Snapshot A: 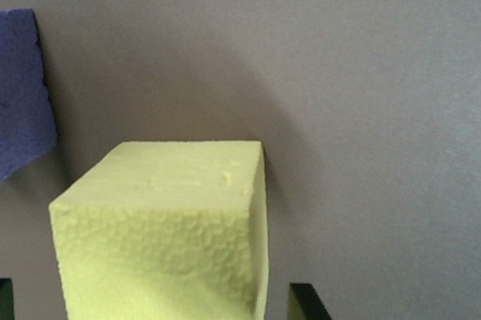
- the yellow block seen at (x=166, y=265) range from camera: 0.131m
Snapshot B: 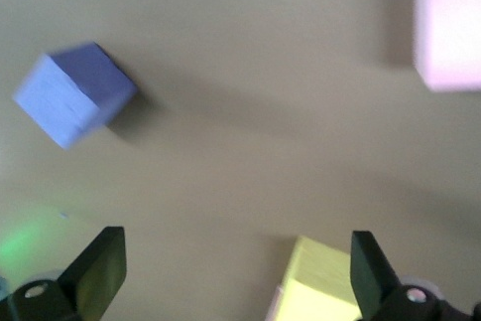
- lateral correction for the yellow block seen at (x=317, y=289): right
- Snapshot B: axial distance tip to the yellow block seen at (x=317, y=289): 0.133m
